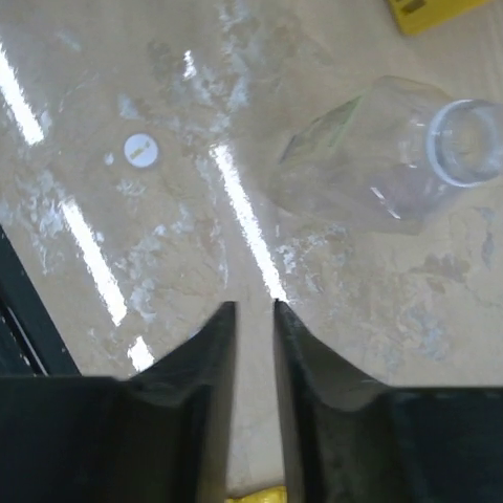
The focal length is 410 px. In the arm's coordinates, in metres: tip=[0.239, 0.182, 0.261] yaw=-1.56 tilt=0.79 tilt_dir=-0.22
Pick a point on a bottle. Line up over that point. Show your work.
Bottle: pixel (380, 162)
Spot straight below the gripper: (197, 246)
Offset right in the picture ~ 0.081 m
Offset up in the picture ~ 0.060 m
Picture right, in the arm's axes = (cos(yaw), sin(yaw)) = (cos(-1.56), sin(-1.56)) = (0.011, -1.000)
Picture up, in the arm's axes = (-sin(yaw), cos(yaw)) = (1.000, 0.011)
Move = offset right * picture right + offset up * picture up = 0.081 * (0.011, -1.000) + 0.060 * (1.000, 0.011) = (0.061, -0.080) m
Target = tip + move = (0.239, 0.182) + (0.061, -0.080) = (0.300, 0.102) m
Length of the move = sqrt(0.061**2 + (-0.080)**2) = 0.101 m
Lined up before the move (within 0.02 m)? 0.101 >= 0.02, so no
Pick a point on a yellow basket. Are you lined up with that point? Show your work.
Yellow basket: pixel (415, 16)
Spot straight below the gripper: (197, 246)
Offset right in the picture ~ 0.192 m
Offset up in the picture ~ 0.209 m
Picture right, in the arm's axes = (cos(yaw), sin(yaw)) = (cos(-1.56), sin(-1.56)) = (0.011, -1.000)
Picture up, in the arm's axes = (-sin(yaw), cos(yaw)) = (1.000, 0.011)
Move = offset right * picture right + offset up * picture up = 0.192 * (0.011, -1.000) + 0.209 * (1.000, 0.011) = (0.211, -0.190) m
Target = tip + move = (0.239, 0.182) + (0.211, -0.190) = (0.450, -0.008) m
Length of the move = sqrt(0.211**2 + (-0.190)**2) = 0.284 m
Lined up (within 0.02 m)? 0.284 >= 0.02, so no
